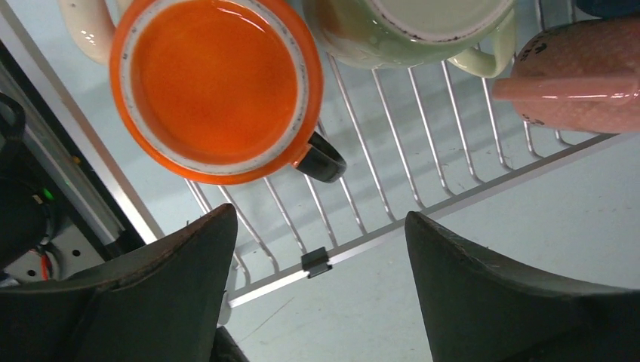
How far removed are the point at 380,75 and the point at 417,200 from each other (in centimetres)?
11.1

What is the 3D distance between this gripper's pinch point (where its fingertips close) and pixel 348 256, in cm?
8.5

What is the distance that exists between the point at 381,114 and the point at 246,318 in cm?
22.9

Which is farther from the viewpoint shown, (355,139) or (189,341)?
(355,139)

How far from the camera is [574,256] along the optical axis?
1.114 ft

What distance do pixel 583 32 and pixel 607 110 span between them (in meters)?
0.05

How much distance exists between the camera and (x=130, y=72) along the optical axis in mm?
118

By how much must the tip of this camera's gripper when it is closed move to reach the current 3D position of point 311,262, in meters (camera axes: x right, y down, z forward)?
(-0.006, 0.037, 0.073)

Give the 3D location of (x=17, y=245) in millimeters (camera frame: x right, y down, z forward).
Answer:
(-206, 43, 218)

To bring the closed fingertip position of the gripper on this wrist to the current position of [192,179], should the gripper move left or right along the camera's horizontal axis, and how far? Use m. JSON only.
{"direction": "left", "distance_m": 0.053}

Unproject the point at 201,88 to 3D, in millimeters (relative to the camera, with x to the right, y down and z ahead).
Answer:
(-47, -36, 125)

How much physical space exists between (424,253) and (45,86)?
0.585 ft

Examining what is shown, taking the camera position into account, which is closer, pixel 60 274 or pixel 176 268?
pixel 176 268

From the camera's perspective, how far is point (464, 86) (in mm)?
267

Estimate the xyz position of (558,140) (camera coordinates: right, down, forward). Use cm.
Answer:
(20.8, -3.7, 28.2)

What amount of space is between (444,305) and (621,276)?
0.40 m

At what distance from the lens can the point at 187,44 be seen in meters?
0.12

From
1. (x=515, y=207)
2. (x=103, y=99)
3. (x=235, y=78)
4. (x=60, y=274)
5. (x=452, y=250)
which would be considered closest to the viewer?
(x=452, y=250)

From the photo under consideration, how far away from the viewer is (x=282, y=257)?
29.7cm

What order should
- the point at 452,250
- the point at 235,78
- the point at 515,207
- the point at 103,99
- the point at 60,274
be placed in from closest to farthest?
the point at 452,250 < the point at 235,78 < the point at 103,99 < the point at 60,274 < the point at 515,207

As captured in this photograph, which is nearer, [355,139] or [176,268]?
[176,268]

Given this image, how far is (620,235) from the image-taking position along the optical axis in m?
0.34

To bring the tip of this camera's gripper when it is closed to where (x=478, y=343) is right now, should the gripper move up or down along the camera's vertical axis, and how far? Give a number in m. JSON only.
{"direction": "down", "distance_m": 0.020}

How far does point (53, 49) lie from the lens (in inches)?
8.74

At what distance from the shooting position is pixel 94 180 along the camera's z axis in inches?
10.27

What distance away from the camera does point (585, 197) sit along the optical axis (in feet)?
1.04

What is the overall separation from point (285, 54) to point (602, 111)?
17.1cm
